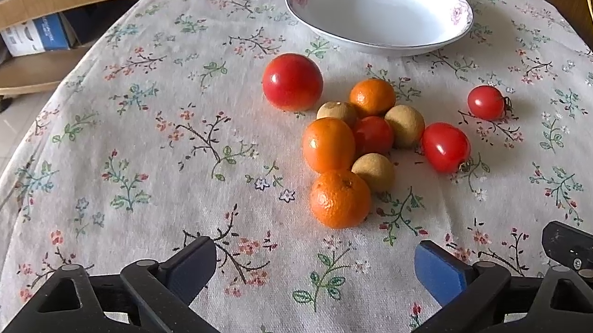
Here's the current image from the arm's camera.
Operator: Am I right that the big red tomato at [293, 80] is wider than 2 centimeters? Reply YES or NO.
Robot: YES
Operator: Could you tell me how far apart the white flowered cloth at [161, 143] and the cherry tomato at [446, 145] really are, in cm?
Robot: 19 centimeters
Operator: Estimate how far from the lens the cherry tomato at [446, 145] is. (Unit: cm)
Robot: 21 centimeters
Operator: The white flowered plate at [378, 9] and the big red tomato at [293, 80]: distance, in cm?
Robot: 18 centimeters
